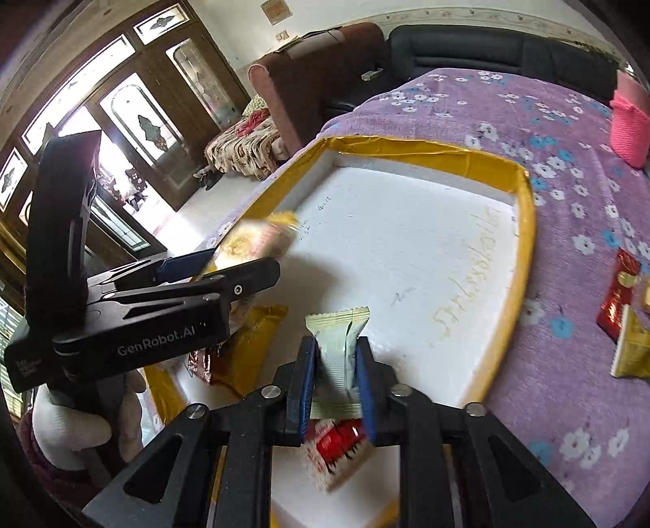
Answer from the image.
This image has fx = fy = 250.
Input: The point at (479, 287) or the point at (301, 105), farther from camera?
Output: Probably the point at (301, 105).
Input: The point at (408, 363) nearer to the lens than the point at (205, 203)? Answer yes or no.
Output: yes
Input: is the point at (266, 293) more distant from the lens than the point at (200, 233)
Answer yes or no.
Output: no
Input: In this picture, how far from the camera is the point at (170, 135)?
Output: Roughly 202.3 centimeters.
Input: How far apart are the point at (408, 363) and the point at (266, 293) in real space, point to point?
Output: Estimated: 13.0 centimeters.
